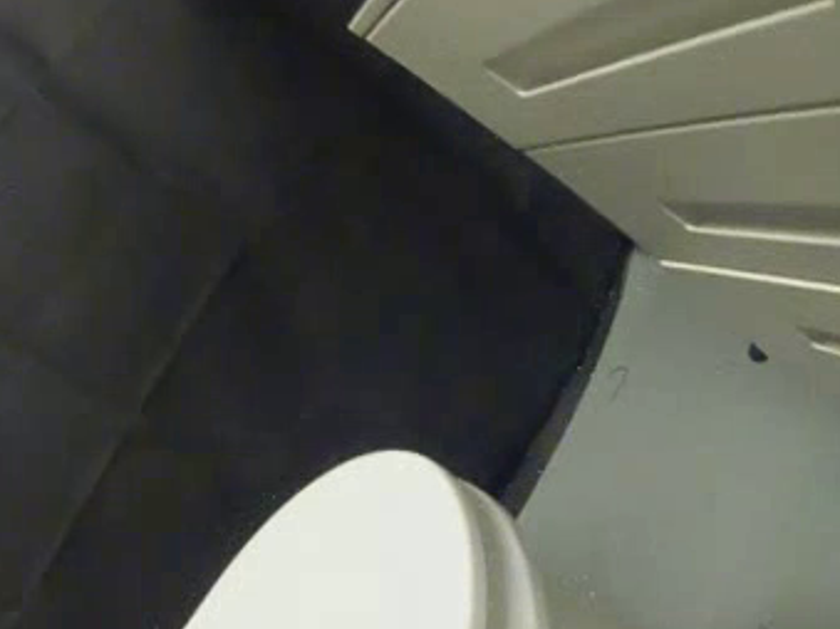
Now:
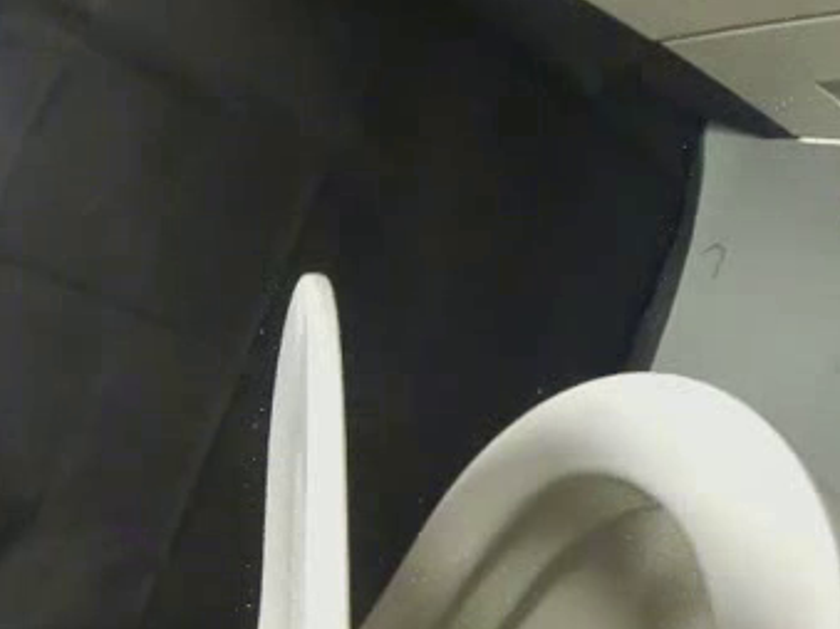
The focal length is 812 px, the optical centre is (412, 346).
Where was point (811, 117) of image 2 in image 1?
[661, 238]
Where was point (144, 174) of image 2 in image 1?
[68, 223]
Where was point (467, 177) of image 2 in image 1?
[381, 266]
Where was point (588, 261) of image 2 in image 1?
[490, 369]
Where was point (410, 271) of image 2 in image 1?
[309, 358]
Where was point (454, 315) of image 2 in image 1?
[346, 409]
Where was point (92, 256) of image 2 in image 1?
[4, 294]
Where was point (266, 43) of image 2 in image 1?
[209, 111]
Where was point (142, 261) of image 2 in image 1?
[50, 306]
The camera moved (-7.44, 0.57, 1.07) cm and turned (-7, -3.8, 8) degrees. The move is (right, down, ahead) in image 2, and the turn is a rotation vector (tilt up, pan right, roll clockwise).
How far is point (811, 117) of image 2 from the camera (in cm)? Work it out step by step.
Match in image 1: (661, 238)
Lens distortion: too large to triangulate
Depth ≈ 41.8 cm
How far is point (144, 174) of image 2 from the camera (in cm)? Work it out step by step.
Match in image 1: (68, 223)
Lens distortion: too large to triangulate
Depth ≈ 98.4 cm
